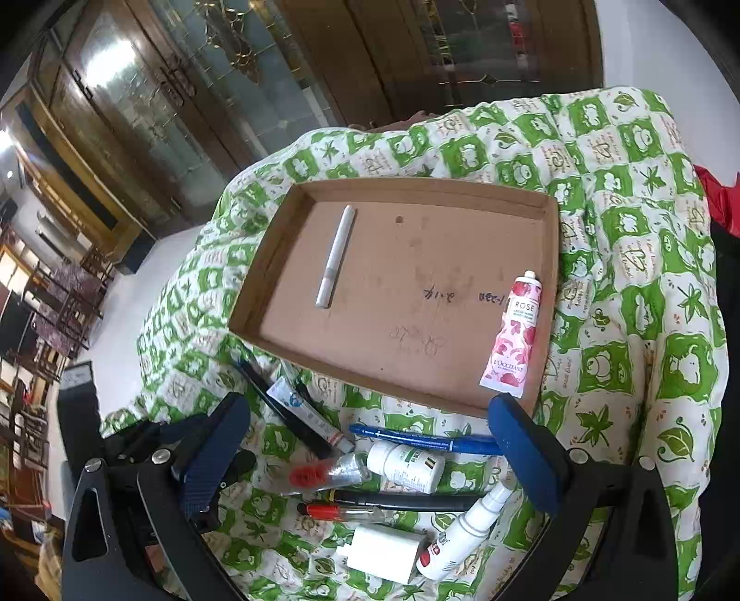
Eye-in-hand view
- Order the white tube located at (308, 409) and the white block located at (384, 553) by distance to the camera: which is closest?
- The white block is closer to the camera.
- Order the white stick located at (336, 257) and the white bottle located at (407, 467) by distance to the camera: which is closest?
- The white bottle is closer to the camera.
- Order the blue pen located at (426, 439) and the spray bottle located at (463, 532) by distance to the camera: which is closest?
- The spray bottle is closer to the camera.
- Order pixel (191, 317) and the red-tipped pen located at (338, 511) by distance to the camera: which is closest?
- The red-tipped pen located at (338, 511) is closer to the camera.
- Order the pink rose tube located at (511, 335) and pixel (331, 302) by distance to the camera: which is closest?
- The pink rose tube located at (511, 335) is closer to the camera.
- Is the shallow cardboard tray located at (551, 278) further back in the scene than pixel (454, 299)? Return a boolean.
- false
